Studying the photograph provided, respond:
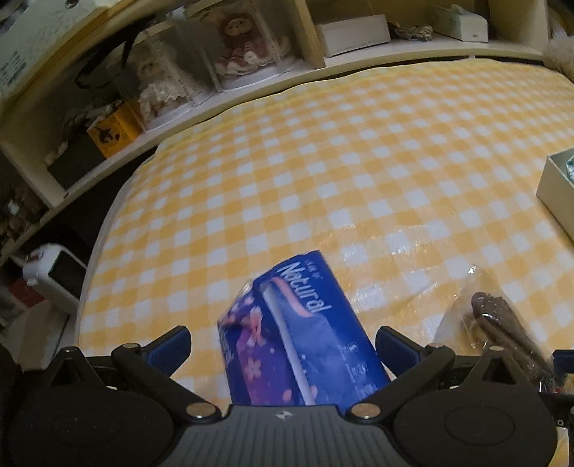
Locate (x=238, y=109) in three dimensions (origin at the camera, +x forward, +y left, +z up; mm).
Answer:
(455, 84, 221)

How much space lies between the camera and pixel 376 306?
0.187 metres

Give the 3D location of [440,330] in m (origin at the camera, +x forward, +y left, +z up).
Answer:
(0.163, -0.106, -0.064)

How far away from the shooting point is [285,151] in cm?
32.9

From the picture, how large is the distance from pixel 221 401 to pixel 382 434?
154 mm

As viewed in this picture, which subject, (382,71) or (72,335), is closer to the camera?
(382,71)

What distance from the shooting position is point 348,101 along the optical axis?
37.9 centimetres

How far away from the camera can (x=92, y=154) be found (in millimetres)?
524

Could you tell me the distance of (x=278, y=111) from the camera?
0.408 metres

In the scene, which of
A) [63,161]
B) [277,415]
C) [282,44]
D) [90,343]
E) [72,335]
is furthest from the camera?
[72,335]

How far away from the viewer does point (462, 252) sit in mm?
195

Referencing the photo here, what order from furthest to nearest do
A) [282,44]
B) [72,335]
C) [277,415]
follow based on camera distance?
[72,335], [282,44], [277,415]

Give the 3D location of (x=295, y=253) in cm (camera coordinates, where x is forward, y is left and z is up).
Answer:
(23.0, -0.7, -1.7)

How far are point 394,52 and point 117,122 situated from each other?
1.936ft

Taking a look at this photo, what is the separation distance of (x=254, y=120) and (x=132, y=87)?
32.1 centimetres

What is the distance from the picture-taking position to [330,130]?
1.107ft

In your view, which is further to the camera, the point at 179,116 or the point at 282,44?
the point at 179,116

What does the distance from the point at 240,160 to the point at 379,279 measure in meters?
0.228

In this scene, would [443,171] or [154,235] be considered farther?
[154,235]

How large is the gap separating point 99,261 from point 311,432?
1.122ft

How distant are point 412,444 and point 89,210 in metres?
0.748

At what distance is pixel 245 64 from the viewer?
479mm

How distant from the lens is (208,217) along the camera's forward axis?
0.940ft
